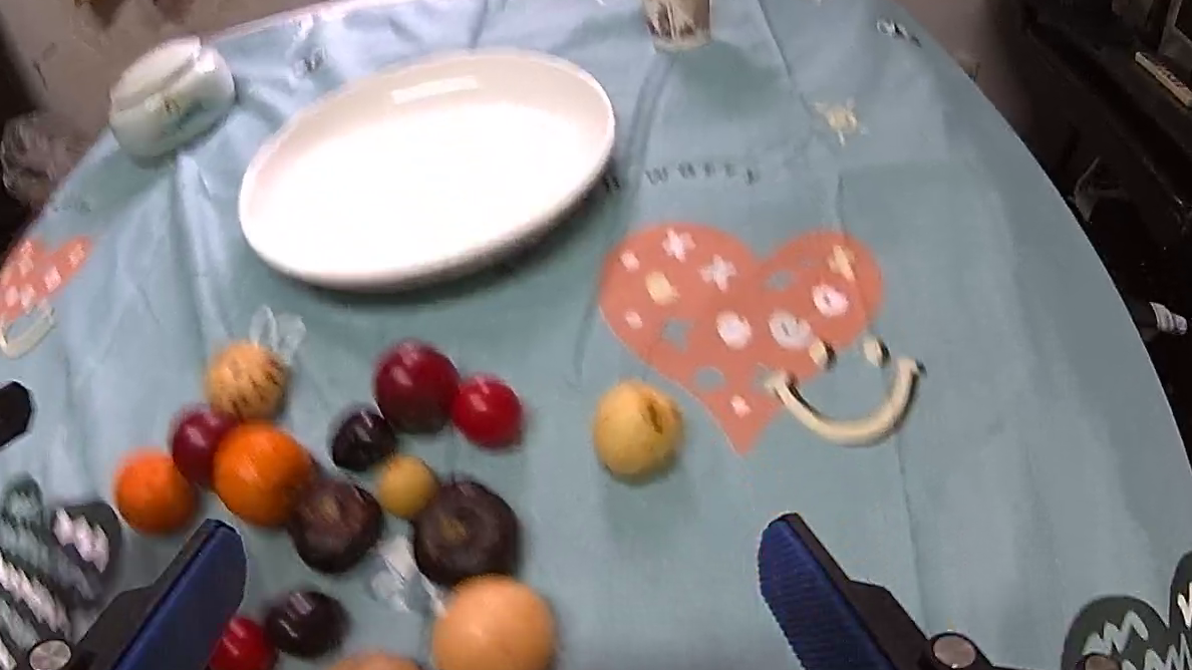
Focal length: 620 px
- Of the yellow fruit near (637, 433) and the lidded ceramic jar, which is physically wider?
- The lidded ceramic jar
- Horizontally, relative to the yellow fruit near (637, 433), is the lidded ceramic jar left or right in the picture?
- Left
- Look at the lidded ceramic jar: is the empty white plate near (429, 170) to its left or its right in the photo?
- Right
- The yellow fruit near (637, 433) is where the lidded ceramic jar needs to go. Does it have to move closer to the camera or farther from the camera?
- Closer
